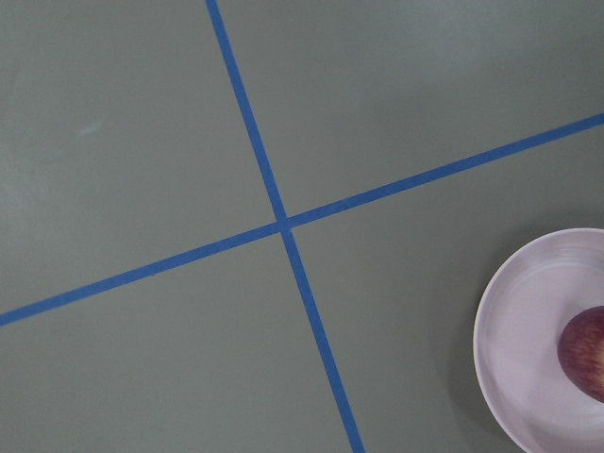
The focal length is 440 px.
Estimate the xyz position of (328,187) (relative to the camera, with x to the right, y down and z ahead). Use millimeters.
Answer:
(24, -37, 399)

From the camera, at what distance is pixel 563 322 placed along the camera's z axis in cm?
37.7

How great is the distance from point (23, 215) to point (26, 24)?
0.186 meters

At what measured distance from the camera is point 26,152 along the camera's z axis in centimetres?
39.9

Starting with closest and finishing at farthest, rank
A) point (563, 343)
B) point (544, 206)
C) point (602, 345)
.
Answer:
point (602, 345) < point (563, 343) < point (544, 206)

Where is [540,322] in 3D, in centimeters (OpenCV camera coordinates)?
(20.6, 8.1, 37.7)

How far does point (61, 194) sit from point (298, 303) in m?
0.234

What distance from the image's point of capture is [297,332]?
0.380 meters

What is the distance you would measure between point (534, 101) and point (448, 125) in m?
0.086

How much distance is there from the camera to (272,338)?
1.244 feet

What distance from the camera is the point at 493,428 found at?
0.372 meters

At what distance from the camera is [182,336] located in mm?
378

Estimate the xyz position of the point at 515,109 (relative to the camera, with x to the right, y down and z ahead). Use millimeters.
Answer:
(201, -111, 411)

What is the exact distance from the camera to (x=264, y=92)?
0.410 meters

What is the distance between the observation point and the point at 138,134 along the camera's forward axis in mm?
402

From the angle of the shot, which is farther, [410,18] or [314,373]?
[410,18]

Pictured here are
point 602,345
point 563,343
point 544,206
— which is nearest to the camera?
point 602,345

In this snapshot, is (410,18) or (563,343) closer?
(563,343)

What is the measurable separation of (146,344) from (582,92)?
0.462 meters

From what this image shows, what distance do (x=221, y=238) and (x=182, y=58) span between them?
0.176 m

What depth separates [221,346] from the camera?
37.8 cm

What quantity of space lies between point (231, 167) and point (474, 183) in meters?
0.222

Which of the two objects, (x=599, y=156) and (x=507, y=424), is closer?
(x=507, y=424)
